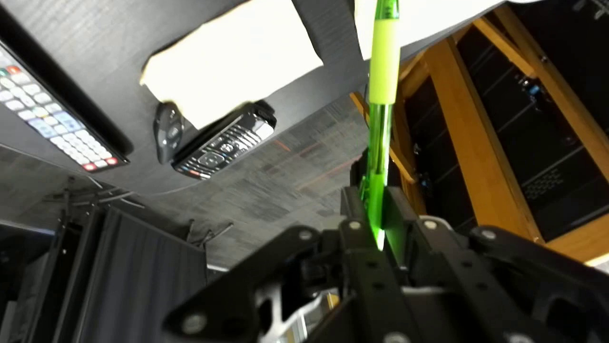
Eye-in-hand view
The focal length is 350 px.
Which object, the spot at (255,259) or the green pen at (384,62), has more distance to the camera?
The green pen at (384,62)
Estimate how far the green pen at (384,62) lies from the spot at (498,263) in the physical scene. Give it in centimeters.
Around 8.2 centimeters
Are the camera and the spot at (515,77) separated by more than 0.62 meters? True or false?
True
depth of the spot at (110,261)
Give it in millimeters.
Around 1605 millimeters
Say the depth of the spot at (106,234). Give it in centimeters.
Around 165.1 centimeters
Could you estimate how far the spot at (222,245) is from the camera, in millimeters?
Around 2444 millimeters
